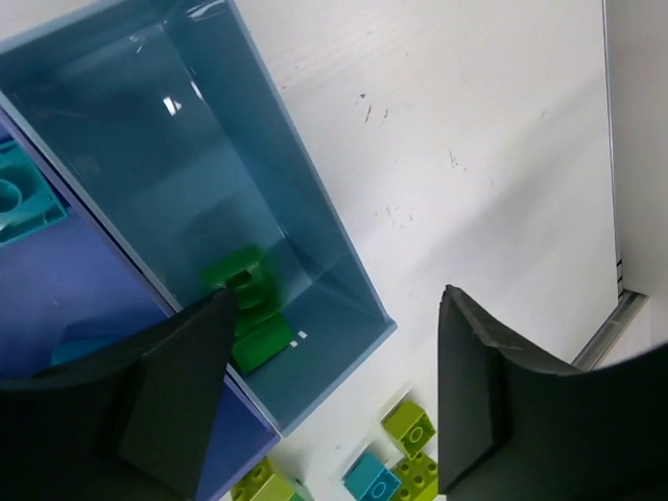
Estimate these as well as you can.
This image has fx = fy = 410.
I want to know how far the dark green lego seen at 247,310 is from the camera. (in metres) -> 0.206 metres
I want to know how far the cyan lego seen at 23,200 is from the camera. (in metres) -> 0.154 metres
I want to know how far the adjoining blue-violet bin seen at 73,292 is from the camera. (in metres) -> 0.183 metres
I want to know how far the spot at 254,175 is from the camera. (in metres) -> 0.215 metres
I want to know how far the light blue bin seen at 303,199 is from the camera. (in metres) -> 0.185 metres
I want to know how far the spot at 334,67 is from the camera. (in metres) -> 0.236 metres
